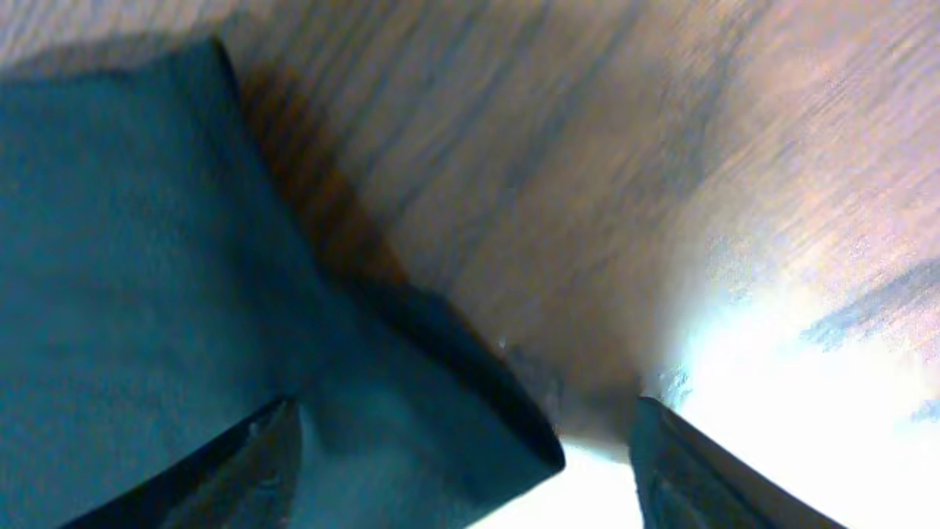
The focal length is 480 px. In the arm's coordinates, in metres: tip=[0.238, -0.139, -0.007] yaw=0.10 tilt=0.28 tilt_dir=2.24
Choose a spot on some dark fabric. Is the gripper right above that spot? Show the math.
Dark fabric: at (178, 318)
Where the gripper would land: (467, 426)
Error right in the picture: about -0.065 m
Error up in the picture: about 0.021 m
Picture right, in the arm's axes = (cos(yaw), sin(yaw)) = (cos(0.10), sin(0.10)) = (0.995, 0.100)
Picture up, in the arm's axes = (-sin(yaw), cos(yaw)) = (-0.100, 0.995)
Move = error right * picture right + error up * picture up = -0.065 * (0.995, 0.100) + 0.021 * (-0.100, 0.995) = (-0.067, 0.014) m
Target = tip + move = (0.238, -0.139) + (-0.067, 0.014) = (0.171, -0.125) m
Length of the move = sqrt((-0.067)^2 + 0.014^2) = 0.068 m
Lined up (within 0.02 m)? 0.068 >= 0.02, so no
